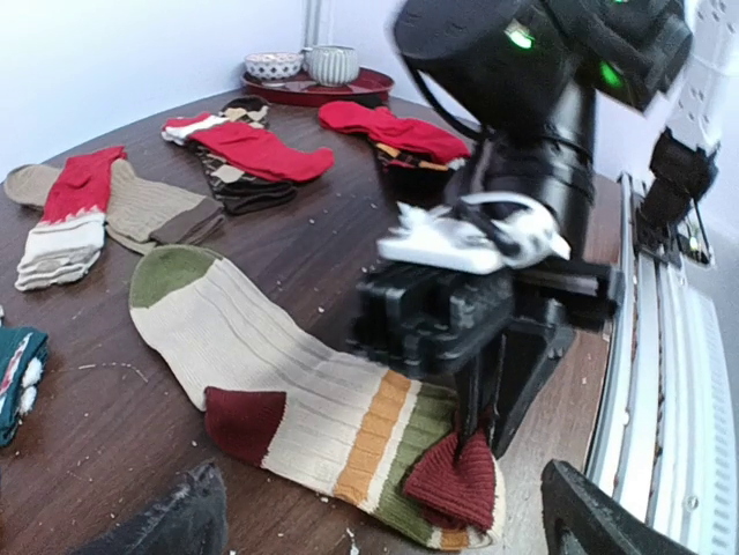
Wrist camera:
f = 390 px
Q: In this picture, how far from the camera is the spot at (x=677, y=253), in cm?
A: Depth: 39.2 centimetres.
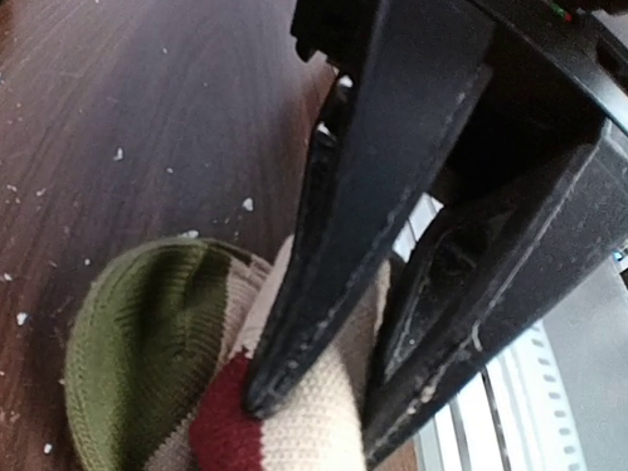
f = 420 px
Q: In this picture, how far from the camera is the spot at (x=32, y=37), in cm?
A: Depth: 14.9 centimetres.
